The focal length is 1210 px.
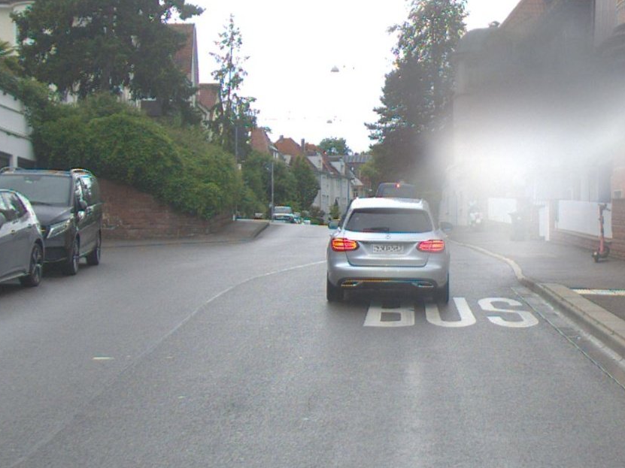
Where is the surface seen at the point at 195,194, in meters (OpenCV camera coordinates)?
(-3.77, -1.22, 39.82)

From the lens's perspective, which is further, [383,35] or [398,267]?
[383,35]

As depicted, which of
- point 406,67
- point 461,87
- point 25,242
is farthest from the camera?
point 406,67

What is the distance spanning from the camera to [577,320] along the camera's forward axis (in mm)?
14806

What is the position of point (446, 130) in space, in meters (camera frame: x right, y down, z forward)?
(7.64, -5.65, 68.96)

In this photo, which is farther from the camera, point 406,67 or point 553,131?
point 406,67

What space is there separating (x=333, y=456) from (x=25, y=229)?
12.9 m

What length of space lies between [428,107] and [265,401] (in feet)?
207

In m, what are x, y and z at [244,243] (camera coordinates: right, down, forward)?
(-1.95, 0.24, 35.49)

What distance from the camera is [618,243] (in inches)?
1106

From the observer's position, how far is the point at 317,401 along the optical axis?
930 cm

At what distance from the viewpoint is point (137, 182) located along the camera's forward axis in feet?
131

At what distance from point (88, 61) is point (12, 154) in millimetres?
9262

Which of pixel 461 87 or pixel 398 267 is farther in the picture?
pixel 461 87

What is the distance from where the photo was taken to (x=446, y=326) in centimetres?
1438

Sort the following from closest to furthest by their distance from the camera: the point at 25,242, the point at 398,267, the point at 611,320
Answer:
the point at 611,320, the point at 398,267, the point at 25,242

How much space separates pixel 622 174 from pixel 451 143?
37696mm

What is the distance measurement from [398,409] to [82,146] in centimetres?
3147

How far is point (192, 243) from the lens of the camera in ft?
116

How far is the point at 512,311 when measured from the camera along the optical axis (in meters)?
16.1

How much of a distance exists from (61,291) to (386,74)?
182 feet

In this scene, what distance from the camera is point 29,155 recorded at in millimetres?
38779

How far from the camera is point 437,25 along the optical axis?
69.6 m
